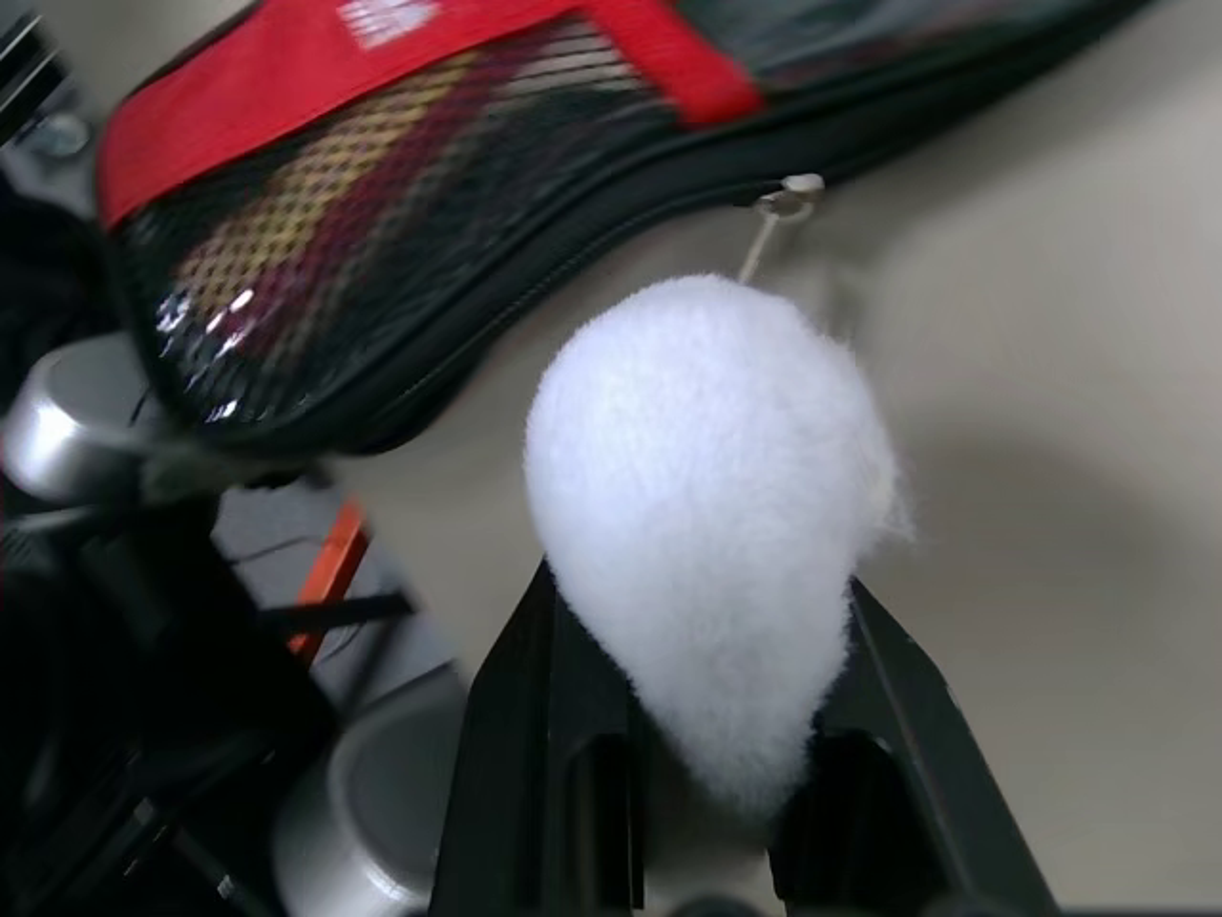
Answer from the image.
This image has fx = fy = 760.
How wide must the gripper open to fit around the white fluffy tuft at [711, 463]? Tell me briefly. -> To grasp the white fluffy tuft at [711, 463], the gripper must open about 0.029 m.
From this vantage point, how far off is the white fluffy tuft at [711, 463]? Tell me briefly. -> The camera sees the white fluffy tuft at [711, 463] at a depth of 0.058 m.
